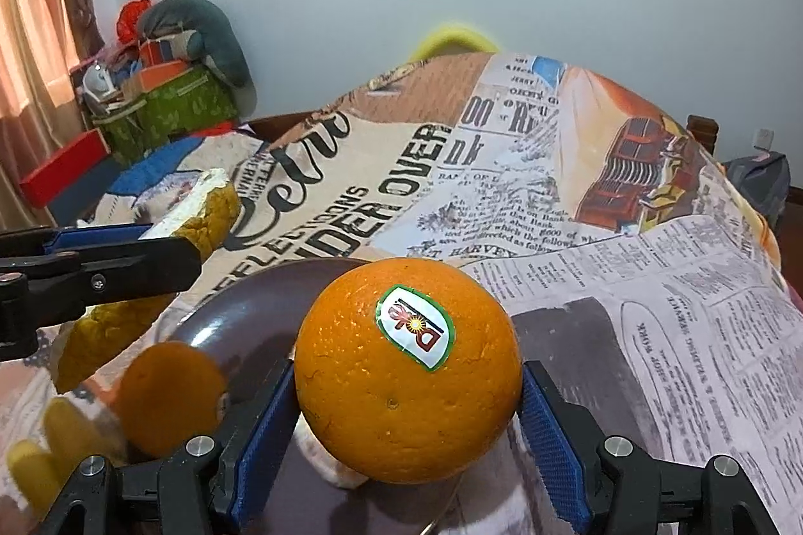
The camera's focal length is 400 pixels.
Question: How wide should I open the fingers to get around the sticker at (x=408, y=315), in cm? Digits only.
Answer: 1.3

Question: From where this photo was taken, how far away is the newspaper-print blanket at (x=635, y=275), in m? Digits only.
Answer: 0.223

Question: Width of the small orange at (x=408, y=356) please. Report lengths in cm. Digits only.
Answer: 6.0

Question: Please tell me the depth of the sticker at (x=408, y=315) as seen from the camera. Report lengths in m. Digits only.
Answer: 0.091

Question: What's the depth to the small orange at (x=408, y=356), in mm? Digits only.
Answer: 88

